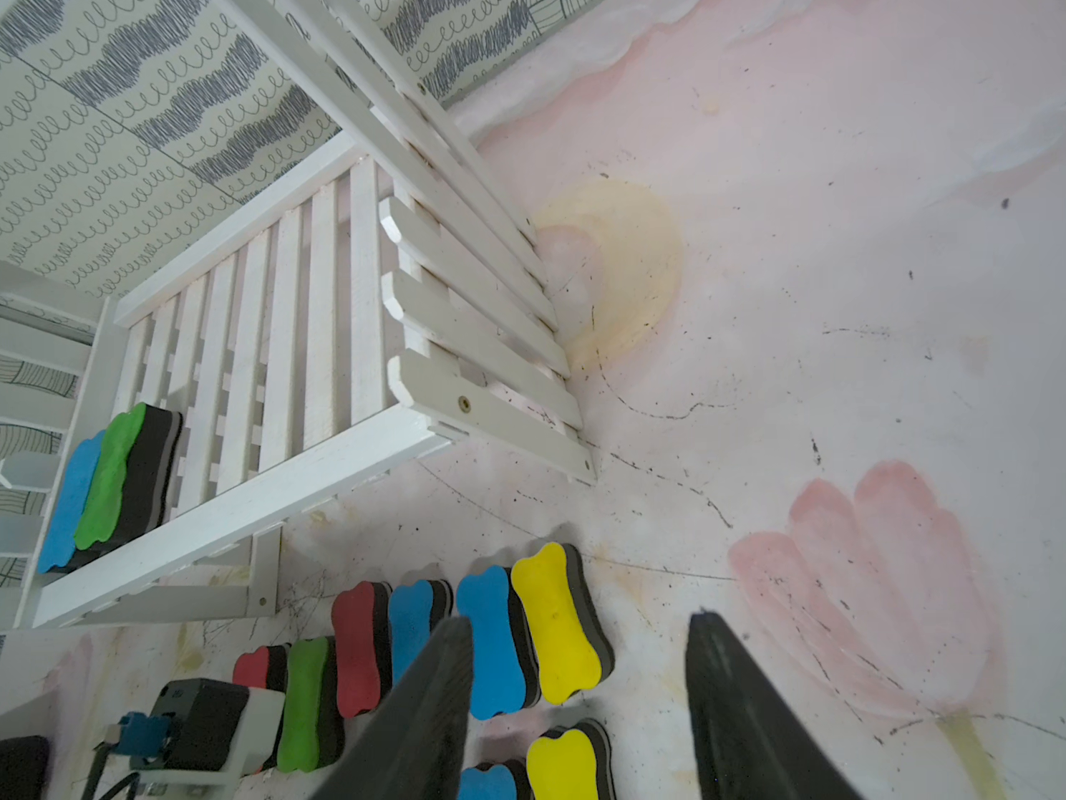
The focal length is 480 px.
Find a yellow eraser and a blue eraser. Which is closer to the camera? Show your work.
Yellow eraser: pixel (568, 642), depth ≈ 25.6 cm
Blue eraser: pixel (487, 603), depth ≈ 28.5 cm
Compare the depths: 25.6 < 28.5
Answer: yellow eraser
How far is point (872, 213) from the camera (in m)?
0.28
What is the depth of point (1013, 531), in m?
0.21
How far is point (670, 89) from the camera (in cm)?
38.4
